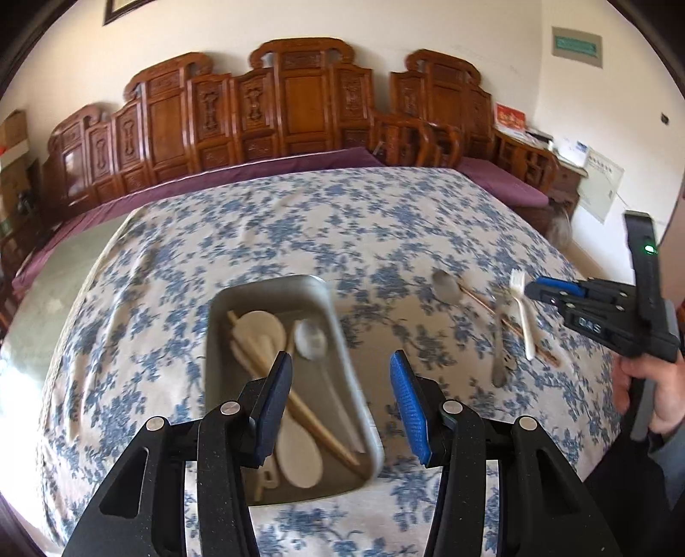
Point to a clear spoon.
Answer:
[311, 339]

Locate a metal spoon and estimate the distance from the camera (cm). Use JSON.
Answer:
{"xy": [445, 286], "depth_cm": 32.7}

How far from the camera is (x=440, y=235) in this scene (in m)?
0.44

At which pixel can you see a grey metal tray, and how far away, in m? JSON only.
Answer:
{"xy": [273, 286], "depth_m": 0.273}

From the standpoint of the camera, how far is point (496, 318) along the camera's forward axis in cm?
29.6

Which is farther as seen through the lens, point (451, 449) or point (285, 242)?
point (285, 242)

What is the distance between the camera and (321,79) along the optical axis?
97.4 cm

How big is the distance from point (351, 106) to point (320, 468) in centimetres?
139.6

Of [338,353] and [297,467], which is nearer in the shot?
[297,467]

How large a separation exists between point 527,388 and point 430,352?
0.13 m

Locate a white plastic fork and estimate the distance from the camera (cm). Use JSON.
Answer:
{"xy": [523, 315], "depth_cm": 29.6}

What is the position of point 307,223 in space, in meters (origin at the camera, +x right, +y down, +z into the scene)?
(-0.061, -0.119, 0.452)

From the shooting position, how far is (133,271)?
35.2cm

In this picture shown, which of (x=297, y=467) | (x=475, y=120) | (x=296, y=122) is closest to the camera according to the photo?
(x=297, y=467)

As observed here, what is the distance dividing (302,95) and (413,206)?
975 millimetres

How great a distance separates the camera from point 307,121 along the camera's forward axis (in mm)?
1078

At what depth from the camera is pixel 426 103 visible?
1123 millimetres

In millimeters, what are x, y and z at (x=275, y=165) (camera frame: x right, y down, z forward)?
(-288, -544, 1021)

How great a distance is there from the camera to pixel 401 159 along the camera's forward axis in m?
0.93

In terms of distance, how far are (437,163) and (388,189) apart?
505mm

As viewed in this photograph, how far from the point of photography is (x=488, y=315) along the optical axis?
0.31 m
